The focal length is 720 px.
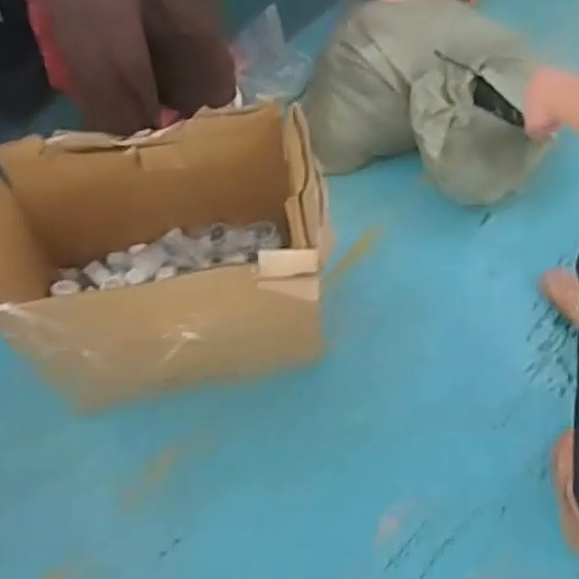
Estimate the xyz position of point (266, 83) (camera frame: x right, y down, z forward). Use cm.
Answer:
(-7.1, -63.9, 220.3)

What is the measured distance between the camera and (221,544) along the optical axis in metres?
1.545

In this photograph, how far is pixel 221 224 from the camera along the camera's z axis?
1737mm

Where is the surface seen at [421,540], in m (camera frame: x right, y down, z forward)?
(0.282, 0.535, 1.537)

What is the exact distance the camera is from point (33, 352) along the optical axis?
1328 millimetres

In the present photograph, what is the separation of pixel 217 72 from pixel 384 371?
92.2 centimetres

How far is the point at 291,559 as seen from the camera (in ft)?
5.040

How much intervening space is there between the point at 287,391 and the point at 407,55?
0.981 metres

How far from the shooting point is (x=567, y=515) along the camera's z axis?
4.887 feet

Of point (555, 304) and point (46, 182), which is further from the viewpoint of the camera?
point (555, 304)

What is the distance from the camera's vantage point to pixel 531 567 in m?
1.461

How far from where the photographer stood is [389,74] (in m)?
1.795

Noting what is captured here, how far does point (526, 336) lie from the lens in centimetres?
173.0

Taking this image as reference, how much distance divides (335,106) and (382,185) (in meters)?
0.253

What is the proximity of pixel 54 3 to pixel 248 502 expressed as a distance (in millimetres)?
1139

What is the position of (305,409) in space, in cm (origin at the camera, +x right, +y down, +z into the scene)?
(3.7, 27.2, 163.8)

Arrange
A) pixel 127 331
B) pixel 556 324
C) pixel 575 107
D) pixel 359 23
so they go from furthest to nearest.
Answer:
pixel 359 23, pixel 556 324, pixel 127 331, pixel 575 107

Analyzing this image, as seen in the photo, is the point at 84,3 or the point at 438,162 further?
the point at 438,162

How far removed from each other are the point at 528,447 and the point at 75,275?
111.5 centimetres

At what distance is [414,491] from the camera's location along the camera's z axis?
62.42 inches

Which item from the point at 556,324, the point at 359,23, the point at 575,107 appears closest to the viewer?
the point at 575,107

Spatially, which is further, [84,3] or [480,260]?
[480,260]

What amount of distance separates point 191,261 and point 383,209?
1.814ft
